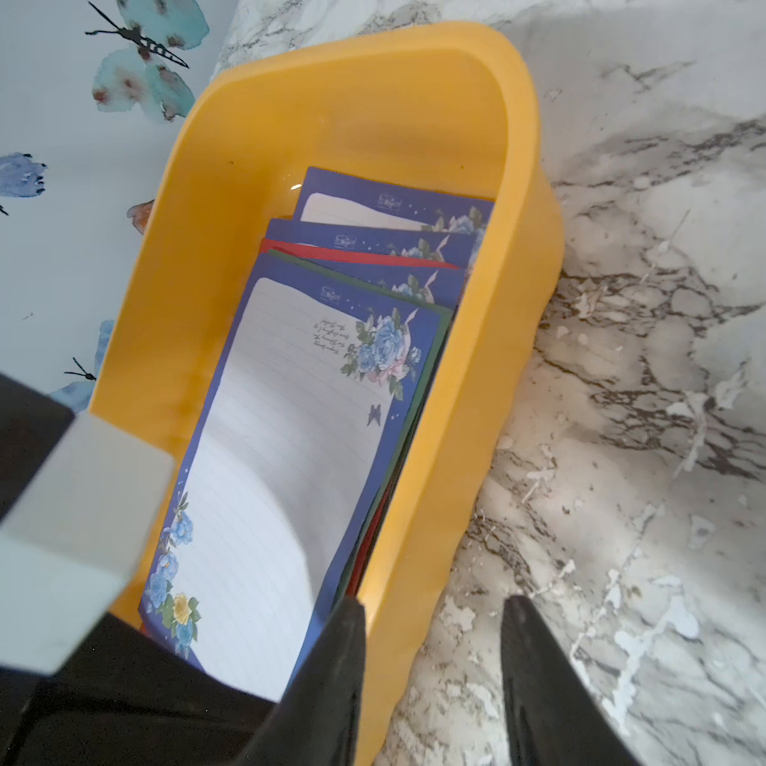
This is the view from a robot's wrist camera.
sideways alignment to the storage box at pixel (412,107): Left: 0.005 m
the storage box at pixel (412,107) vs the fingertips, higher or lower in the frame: Higher
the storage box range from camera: 0.169 m
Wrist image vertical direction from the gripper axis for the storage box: Up
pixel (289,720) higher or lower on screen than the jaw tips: Lower
